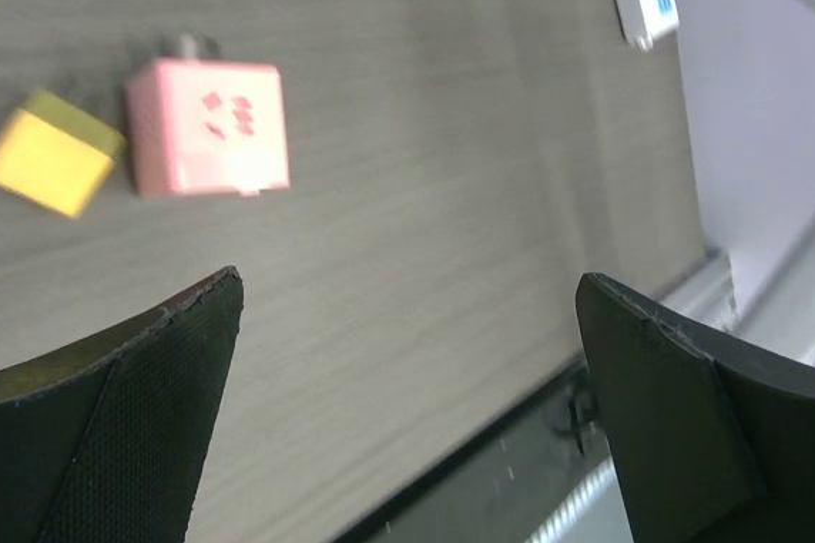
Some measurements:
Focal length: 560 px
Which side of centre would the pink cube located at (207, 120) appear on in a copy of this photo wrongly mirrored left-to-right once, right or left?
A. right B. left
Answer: A
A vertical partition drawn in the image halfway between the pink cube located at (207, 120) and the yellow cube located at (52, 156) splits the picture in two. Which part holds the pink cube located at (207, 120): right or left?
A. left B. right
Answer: B
